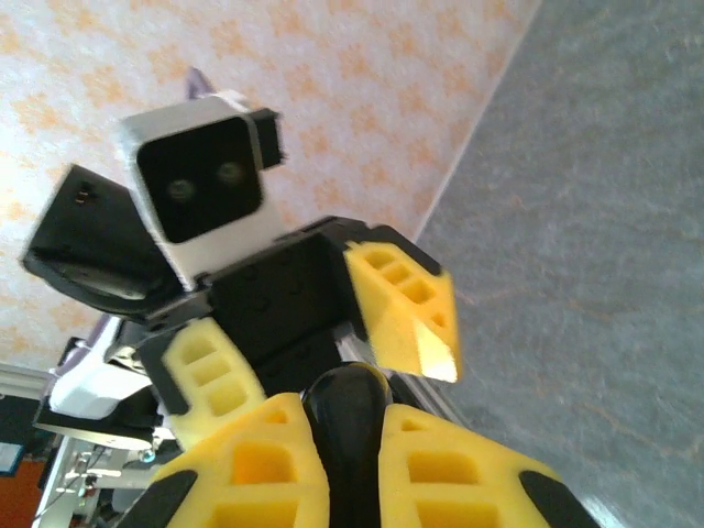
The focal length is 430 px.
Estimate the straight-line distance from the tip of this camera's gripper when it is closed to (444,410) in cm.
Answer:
50.6

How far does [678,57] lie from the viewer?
1.486 ft

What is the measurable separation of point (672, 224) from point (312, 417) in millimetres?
443

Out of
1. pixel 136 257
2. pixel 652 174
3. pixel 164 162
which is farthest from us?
pixel 652 174

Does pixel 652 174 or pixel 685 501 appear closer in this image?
pixel 685 501

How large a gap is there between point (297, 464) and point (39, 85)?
2.343 feet

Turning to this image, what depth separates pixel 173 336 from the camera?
0.462 feet

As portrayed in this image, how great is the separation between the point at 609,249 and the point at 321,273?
1.237 feet

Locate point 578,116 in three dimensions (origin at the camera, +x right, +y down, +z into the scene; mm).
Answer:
(282, -184, 542)

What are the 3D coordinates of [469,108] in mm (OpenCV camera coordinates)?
(211, -285, 802)

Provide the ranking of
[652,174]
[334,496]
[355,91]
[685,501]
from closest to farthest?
[334,496], [685,501], [652,174], [355,91]

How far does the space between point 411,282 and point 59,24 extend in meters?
0.66

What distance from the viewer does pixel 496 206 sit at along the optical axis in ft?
2.01

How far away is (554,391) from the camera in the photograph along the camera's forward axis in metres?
0.44

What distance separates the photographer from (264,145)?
165 millimetres

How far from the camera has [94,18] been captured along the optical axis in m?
0.57

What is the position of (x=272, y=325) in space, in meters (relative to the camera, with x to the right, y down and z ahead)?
(-0.036, 0.028, 0.184)

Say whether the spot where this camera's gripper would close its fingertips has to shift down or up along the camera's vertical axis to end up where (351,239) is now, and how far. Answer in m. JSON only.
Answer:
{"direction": "up", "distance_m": 0.044}

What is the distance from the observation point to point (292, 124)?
706 millimetres

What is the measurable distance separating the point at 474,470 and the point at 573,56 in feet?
2.18

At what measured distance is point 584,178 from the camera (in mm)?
501

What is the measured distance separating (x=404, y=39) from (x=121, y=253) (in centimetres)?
64.9

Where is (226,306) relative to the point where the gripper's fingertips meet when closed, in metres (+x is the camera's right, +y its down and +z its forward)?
(-0.053, -0.017, 0.078)

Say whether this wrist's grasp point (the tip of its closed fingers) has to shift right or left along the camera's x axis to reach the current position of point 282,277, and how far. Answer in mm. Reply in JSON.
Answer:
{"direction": "left", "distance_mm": 32}

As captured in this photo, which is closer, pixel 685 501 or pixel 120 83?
pixel 685 501

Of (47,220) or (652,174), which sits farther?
(652,174)

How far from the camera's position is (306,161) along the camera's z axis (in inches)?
28.87
